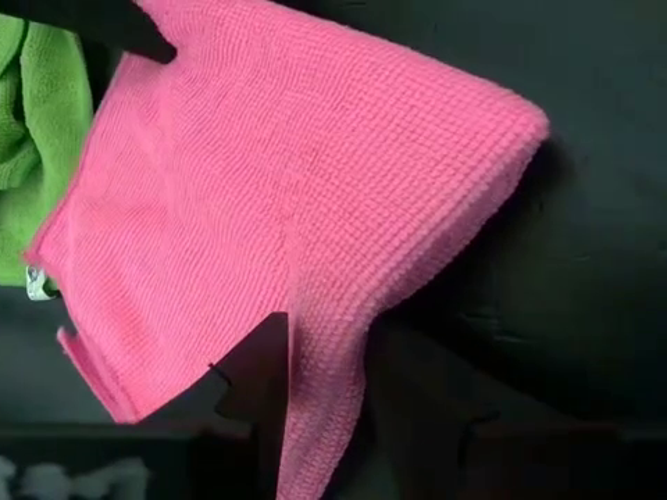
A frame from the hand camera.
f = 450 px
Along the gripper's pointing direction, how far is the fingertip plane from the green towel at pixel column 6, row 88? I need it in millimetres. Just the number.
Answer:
165
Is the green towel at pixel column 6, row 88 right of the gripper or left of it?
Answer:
left
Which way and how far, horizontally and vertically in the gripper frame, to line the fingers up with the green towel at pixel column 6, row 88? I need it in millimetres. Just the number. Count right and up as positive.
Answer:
-162, 54
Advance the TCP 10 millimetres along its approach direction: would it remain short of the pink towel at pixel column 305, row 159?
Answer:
Yes
